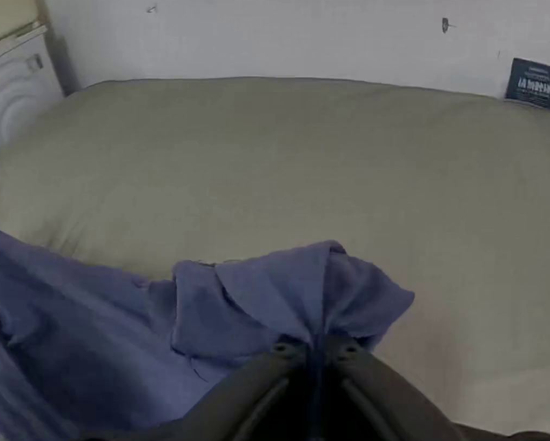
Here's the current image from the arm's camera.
From the viewpoint of this photo, the surface at [295, 16] is 775 millimetres away.
The estimated distance from the surface at [265, 370] to the surface at [454, 416] is 258 millimetres.
Of the surface at [454, 416] and the surface at [138, 142], the one farther from the camera is the surface at [138, 142].
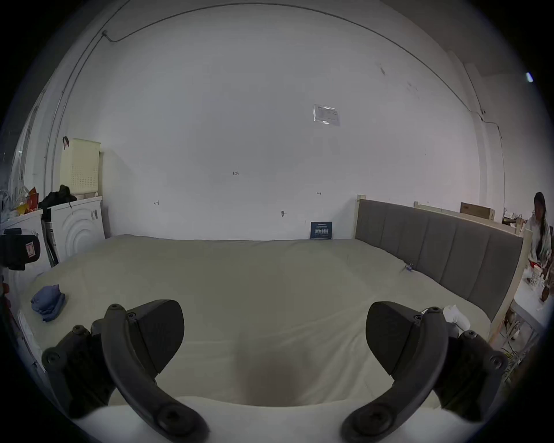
From the viewpoint of this photo, the surface at [395, 197] is 1297 millimetres away.
The estimated distance from the surface at [266, 116] to the surface at [395, 197] is 1344 millimetres.
